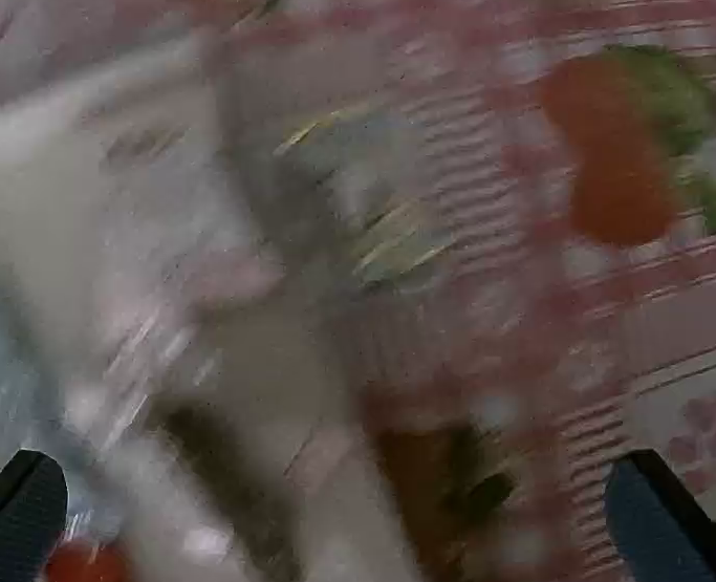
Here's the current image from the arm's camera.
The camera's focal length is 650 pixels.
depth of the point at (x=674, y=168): 23.0 cm.
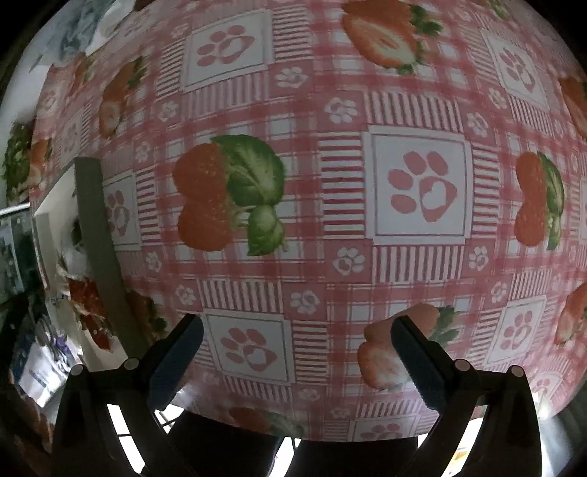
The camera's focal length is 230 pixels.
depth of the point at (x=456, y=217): 11.5 cm.
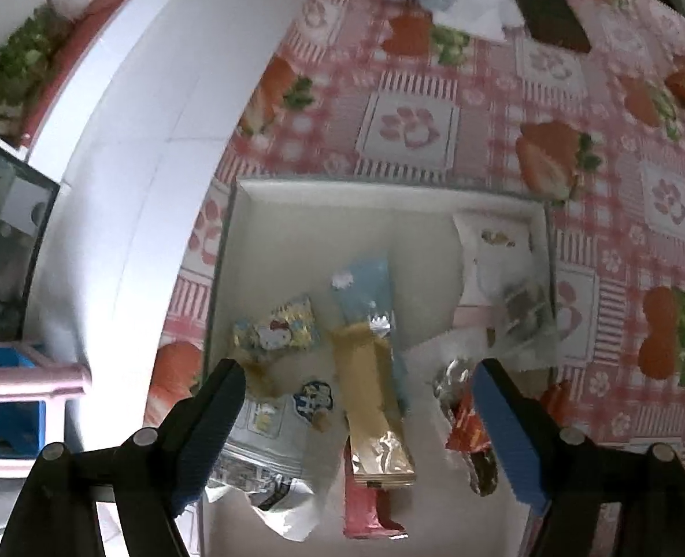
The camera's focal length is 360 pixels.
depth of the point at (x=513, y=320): 18.1 cm.
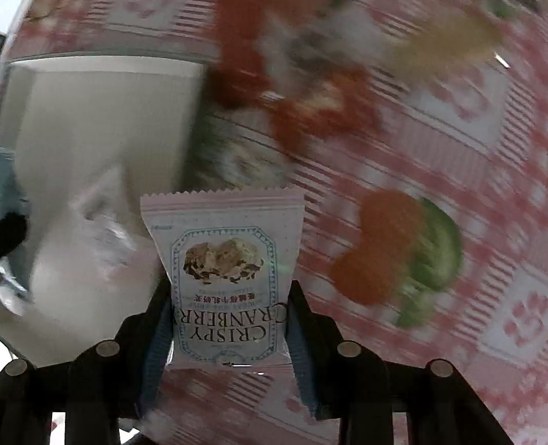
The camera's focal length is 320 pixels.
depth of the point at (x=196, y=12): 18.4 cm.
